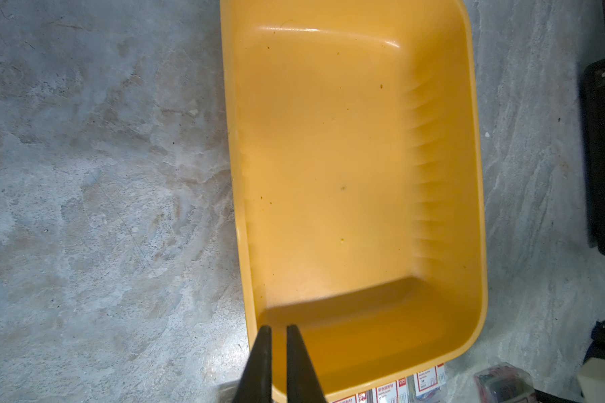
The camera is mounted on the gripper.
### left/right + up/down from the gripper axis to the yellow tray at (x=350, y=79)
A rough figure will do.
Right: 9 centimeters, then up: 9 centimeters.

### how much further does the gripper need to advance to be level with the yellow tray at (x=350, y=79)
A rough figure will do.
Roughly 24 centimeters.

